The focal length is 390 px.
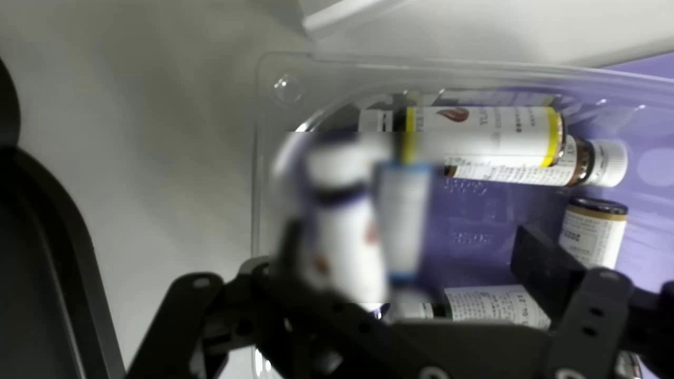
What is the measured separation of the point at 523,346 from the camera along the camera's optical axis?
0.09m

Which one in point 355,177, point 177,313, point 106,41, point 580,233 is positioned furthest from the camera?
point 106,41

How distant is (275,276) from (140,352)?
3.9 cm

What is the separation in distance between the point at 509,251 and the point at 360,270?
0.09m

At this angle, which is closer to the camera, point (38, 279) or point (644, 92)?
point (644, 92)

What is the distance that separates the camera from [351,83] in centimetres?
19.2

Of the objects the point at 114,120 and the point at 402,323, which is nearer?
the point at 402,323

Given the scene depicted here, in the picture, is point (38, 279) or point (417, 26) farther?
point (38, 279)

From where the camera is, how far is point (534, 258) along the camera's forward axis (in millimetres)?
143

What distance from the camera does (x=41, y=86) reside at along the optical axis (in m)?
0.21

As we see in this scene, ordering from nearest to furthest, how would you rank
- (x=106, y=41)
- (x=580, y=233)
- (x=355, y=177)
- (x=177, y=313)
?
1. (x=177, y=313)
2. (x=355, y=177)
3. (x=580, y=233)
4. (x=106, y=41)

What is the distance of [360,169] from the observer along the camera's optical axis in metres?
0.16

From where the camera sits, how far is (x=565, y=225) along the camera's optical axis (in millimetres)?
184

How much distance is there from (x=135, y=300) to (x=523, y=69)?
9.58 inches

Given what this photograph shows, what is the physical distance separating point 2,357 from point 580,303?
0.965ft

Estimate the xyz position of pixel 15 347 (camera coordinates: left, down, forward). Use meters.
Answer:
(0.187, 0.090, 0.223)

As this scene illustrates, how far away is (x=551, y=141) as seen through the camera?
0.14 m

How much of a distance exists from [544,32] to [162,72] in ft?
0.62

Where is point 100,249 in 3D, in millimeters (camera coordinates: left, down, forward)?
(136, 33, 220)

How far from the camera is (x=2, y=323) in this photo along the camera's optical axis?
0.22m

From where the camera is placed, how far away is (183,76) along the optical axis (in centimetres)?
20.1

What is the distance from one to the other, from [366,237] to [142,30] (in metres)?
0.16

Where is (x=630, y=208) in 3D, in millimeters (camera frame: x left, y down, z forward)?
(-144, 9, 192)
